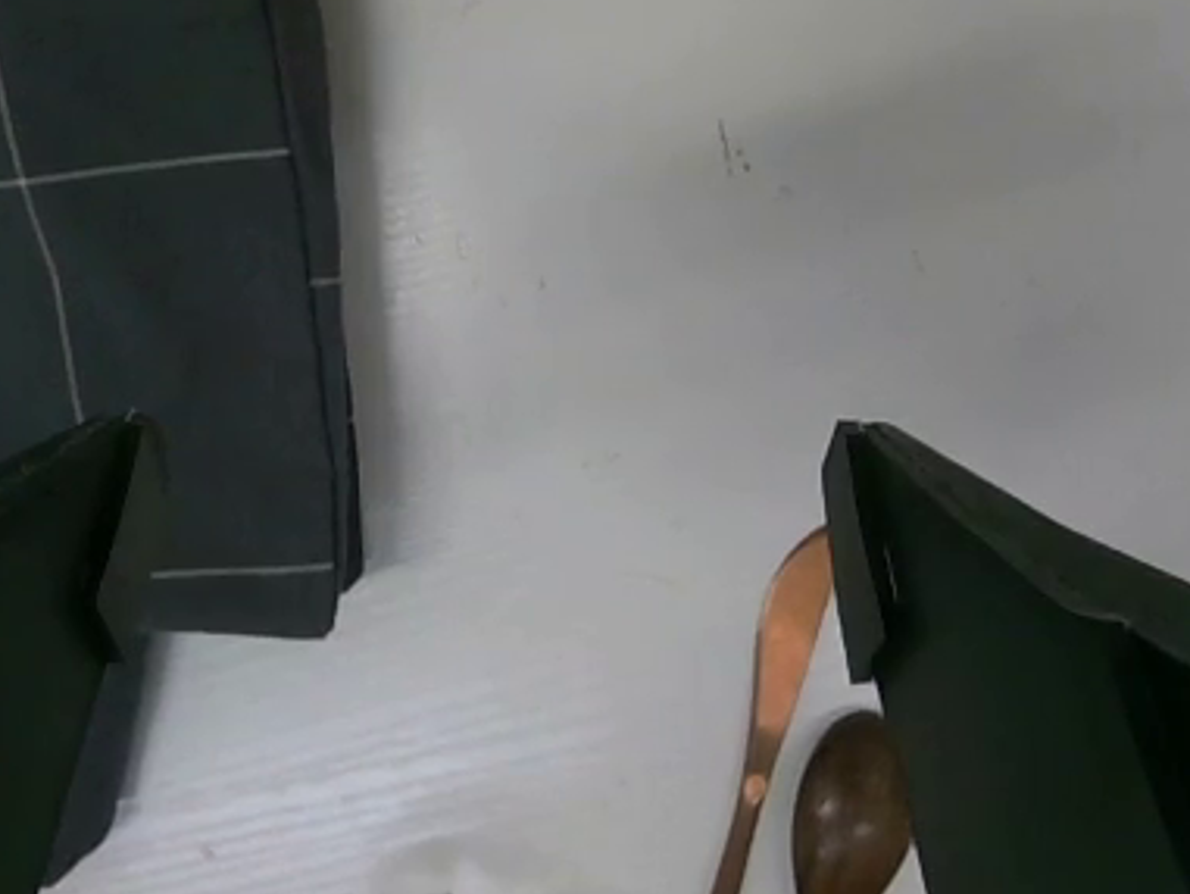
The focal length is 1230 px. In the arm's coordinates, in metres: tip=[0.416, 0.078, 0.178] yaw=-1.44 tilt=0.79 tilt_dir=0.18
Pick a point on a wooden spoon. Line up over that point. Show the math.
Wooden spoon: pixel (854, 814)
Where the gripper would land: (553, 316)
Offset right in the image: about 0.078 m
Offset up in the image: about -0.127 m
Image right, in the arm's axes = (cos(yaw), sin(yaw)) = (cos(-1.44), sin(-1.44)) = (0.130, -0.991)
Image up, in the arm's axes = (-sin(yaw), cos(yaw)) = (0.991, 0.130)
Move = offset right * image right + offset up * image up = 0.078 * (0.130, -0.991) + (-0.127) * (0.991, 0.130) = (-0.116, -0.094) m
Goal = tip + move = (0.416, 0.078) + (-0.116, -0.094) = (0.300, -0.016) m
Length of the move = sqrt((-0.116)^2 + (-0.094)^2) = 0.149 m
Lined up before the move (within 0.02 m)? 0.149 >= 0.02, so no
